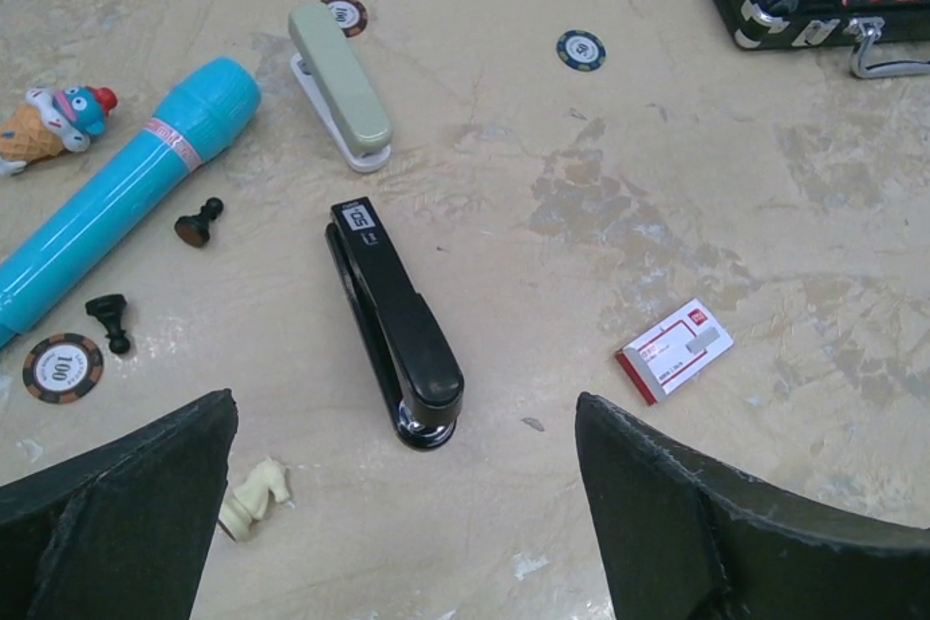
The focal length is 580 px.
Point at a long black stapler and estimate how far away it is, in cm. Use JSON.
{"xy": [395, 327], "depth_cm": 29.1}
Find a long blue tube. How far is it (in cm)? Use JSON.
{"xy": [101, 209], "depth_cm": 32.0}
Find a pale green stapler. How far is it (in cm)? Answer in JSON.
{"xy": [339, 82], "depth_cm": 35.7}
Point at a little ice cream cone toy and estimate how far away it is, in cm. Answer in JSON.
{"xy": [40, 123], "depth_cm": 33.1}
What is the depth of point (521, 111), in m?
0.428
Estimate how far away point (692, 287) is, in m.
0.397
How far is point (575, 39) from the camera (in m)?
0.459
